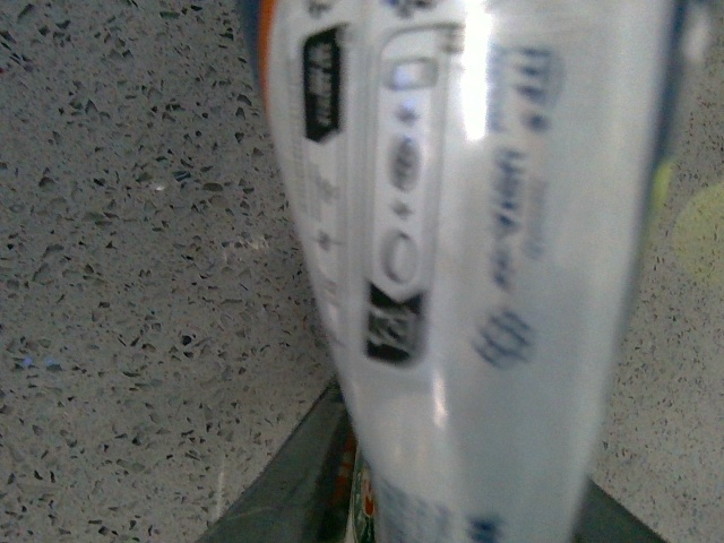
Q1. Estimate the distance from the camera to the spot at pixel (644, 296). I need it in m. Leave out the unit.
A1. 0.187

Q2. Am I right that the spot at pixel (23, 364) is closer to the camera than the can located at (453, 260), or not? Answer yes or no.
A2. No

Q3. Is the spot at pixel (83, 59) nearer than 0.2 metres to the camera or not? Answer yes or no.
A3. Yes

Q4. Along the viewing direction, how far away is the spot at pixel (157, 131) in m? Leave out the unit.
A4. 0.109

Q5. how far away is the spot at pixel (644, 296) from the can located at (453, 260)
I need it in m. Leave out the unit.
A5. 0.174

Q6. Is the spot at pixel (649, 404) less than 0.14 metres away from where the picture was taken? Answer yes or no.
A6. No

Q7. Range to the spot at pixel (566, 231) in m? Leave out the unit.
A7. 0.051

